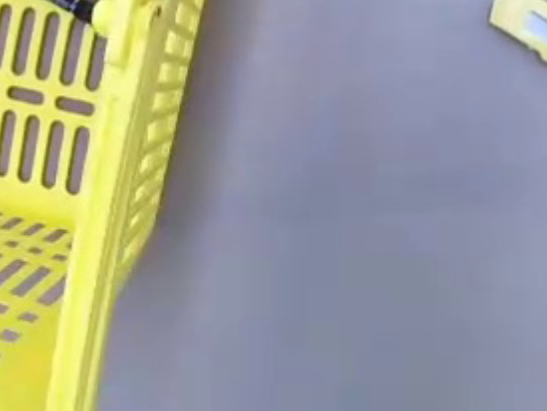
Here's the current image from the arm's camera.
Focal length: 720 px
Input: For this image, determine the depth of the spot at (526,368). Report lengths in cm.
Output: 34.9 centimetres.
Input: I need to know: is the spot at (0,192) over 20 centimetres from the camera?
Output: Yes.
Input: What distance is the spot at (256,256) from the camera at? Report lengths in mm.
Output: 355 millimetres.
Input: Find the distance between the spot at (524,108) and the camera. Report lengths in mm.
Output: 331 millimetres.
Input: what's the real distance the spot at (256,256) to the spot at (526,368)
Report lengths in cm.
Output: 15.0 centimetres.
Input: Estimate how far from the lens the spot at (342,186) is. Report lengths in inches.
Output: 13.6 inches.
